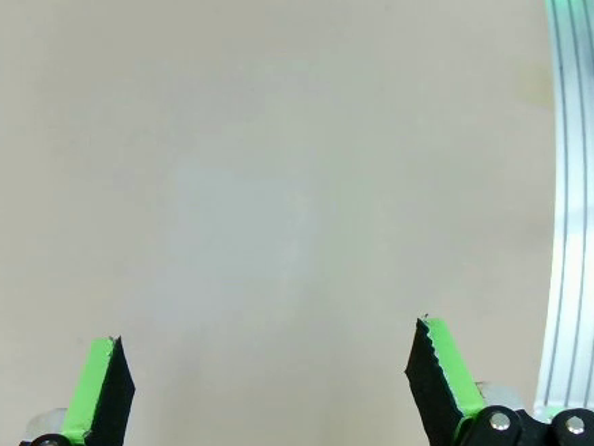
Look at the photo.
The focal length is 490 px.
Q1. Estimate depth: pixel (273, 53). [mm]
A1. 375 millimeters

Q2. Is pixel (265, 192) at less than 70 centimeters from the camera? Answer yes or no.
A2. Yes

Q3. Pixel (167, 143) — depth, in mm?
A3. 354 millimeters

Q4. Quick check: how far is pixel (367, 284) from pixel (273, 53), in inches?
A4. 8 inches

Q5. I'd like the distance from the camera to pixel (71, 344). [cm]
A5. 32 centimeters

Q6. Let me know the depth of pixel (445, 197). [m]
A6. 0.36 meters

